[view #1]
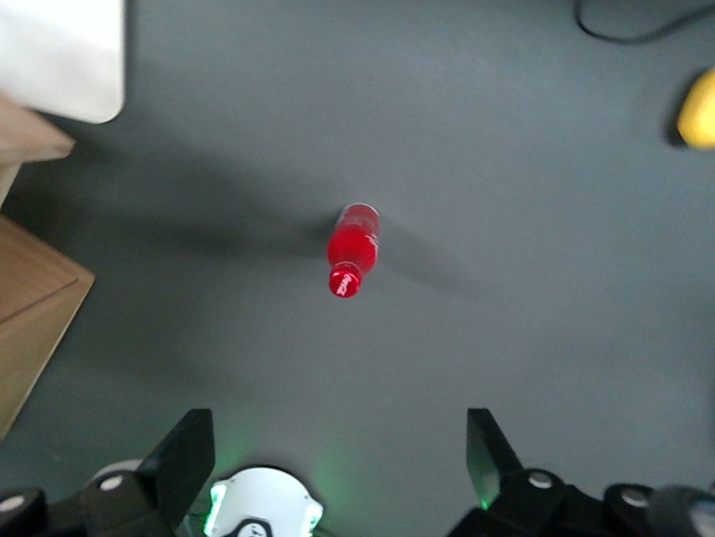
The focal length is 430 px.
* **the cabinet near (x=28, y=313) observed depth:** 495 millimeters.
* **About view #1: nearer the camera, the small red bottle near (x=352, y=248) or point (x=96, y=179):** The small red bottle near (x=352, y=248).
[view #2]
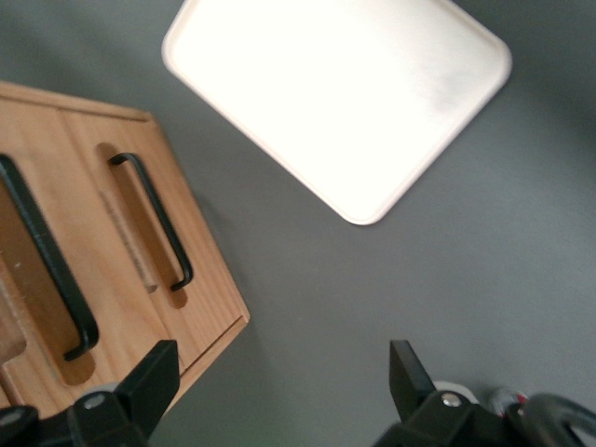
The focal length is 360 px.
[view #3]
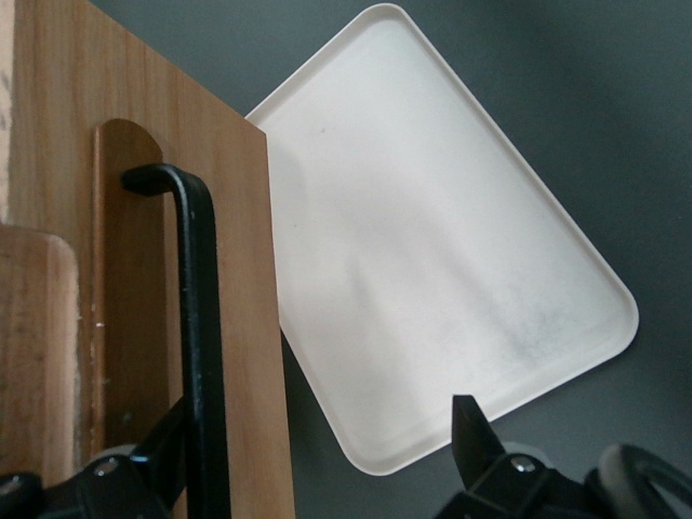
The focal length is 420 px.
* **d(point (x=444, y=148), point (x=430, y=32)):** 116 millimeters.
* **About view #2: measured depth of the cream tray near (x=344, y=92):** 456 millimeters.
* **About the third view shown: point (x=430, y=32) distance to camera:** 392 millimeters.
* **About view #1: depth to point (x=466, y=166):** 518 millimeters.
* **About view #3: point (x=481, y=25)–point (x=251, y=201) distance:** 286 millimeters.
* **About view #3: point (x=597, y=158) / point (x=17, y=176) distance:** 365 millimeters.
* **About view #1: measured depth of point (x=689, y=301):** 571 millimeters.
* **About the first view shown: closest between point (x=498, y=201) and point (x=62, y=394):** Point (x=498, y=201).
